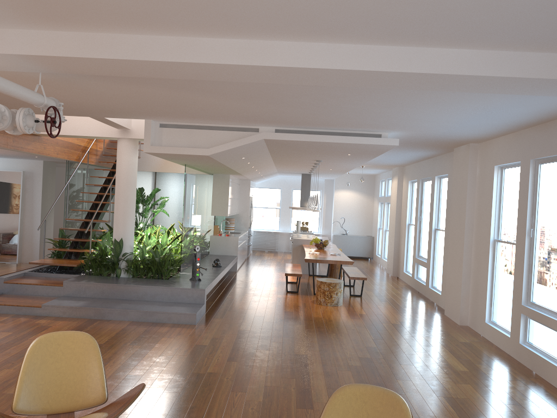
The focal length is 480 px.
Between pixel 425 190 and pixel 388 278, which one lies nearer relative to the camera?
pixel 425 190

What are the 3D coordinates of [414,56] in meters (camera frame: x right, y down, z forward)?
(0.92, -1.04, 3.29)

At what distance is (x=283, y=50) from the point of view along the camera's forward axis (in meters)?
3.31

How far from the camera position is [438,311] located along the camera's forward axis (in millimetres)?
8108

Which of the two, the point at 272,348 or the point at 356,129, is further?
the point at 356,129

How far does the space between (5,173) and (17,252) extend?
181 cm

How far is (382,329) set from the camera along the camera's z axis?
6.70m

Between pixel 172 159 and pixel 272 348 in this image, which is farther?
pixel 172 159

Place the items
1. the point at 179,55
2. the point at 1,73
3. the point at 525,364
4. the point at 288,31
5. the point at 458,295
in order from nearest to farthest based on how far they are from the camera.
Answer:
the point at 288,31, the point at 179,55, the point at 1,73, the point at 525,364, the point at 458,295

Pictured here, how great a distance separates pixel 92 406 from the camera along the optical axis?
3.11 metres

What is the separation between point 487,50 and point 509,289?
12.4ft

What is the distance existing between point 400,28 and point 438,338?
4.63 meters

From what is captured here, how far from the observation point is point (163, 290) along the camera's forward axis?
23.1ft

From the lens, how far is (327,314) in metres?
7.45

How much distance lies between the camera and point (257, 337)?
598cm

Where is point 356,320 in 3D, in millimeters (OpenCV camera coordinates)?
(1144, 1650, 7120)

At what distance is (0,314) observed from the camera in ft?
21.1

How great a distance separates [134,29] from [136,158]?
15.7 ft

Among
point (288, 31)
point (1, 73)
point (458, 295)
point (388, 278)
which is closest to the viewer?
point (288, 31)

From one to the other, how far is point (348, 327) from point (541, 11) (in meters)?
4.93

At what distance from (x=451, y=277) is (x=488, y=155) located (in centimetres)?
205

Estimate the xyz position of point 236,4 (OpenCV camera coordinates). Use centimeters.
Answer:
(-24, -115, 272)

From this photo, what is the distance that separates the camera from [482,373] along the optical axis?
5105 mm
